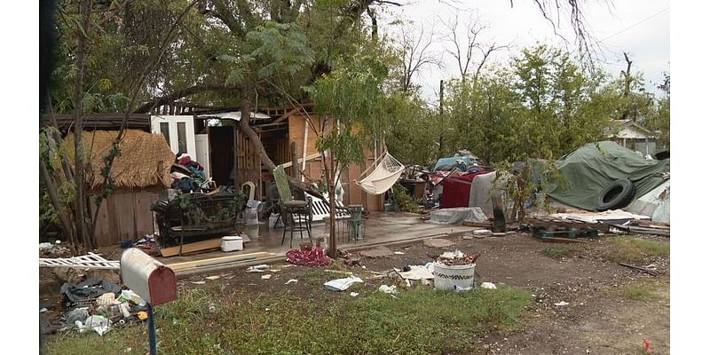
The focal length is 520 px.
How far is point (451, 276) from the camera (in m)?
4.664
